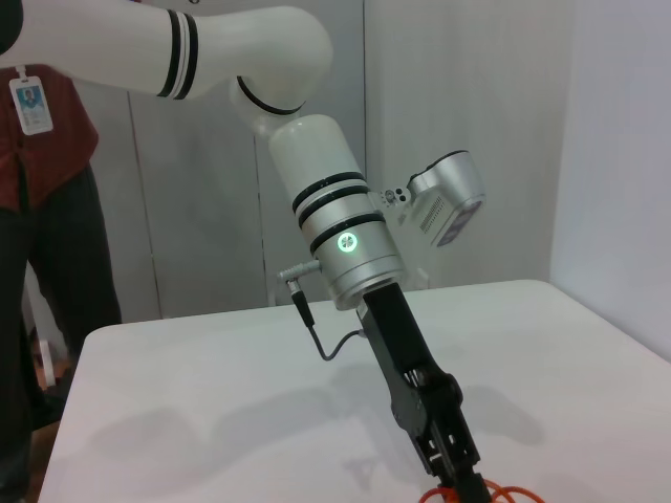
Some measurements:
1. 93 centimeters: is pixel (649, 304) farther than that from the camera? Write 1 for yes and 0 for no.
0
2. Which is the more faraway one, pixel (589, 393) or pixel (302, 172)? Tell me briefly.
My answer is pixel (589, 393).
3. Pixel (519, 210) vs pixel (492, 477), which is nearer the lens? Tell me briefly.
Pixel (492, 477) is the nearer one.
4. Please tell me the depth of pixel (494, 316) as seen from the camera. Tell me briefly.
Approximately 78.4 centimeters.
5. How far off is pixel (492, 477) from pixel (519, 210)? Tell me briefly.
58.7 centimeters or so.
